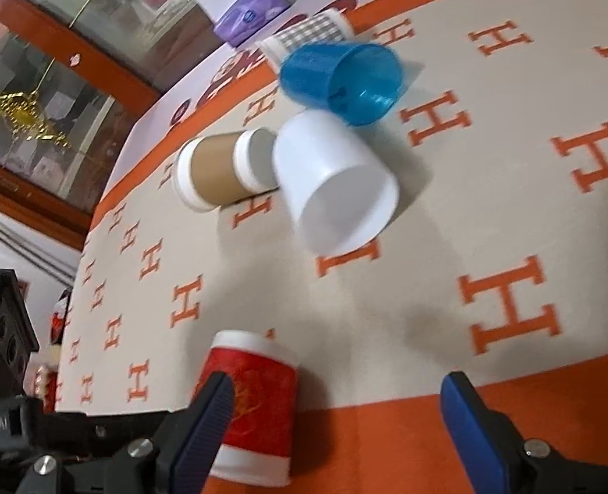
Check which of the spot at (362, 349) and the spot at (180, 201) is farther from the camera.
The spot at (180, 201).
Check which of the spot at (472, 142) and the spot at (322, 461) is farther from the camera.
The spot at (472, 142).
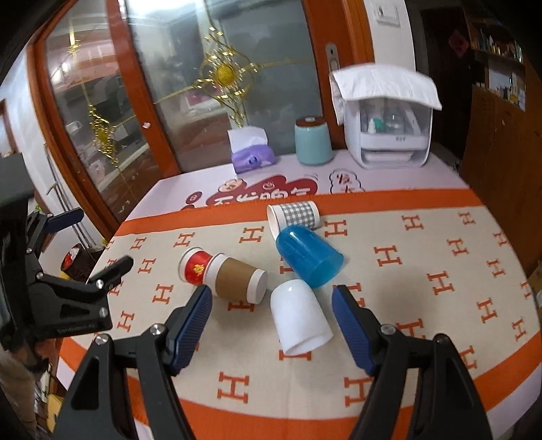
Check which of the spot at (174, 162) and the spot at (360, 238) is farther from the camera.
The spot at (174, 162).
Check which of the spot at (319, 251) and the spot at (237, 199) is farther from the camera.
The spot at (237, 199).
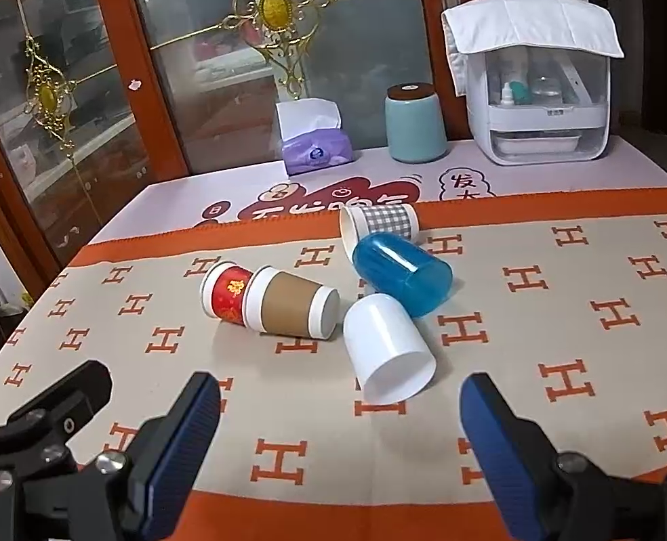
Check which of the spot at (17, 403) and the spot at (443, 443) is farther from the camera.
The spot at (17, 403).
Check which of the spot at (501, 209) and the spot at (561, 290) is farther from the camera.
The spot at (501, 209).
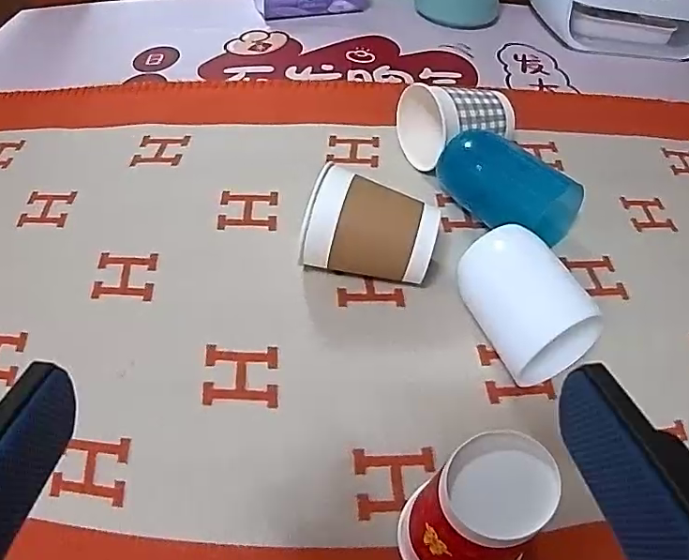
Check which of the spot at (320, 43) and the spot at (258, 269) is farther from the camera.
The spot at (320, 43).
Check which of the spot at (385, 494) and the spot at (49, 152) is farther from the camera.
The spot at (49, 152).
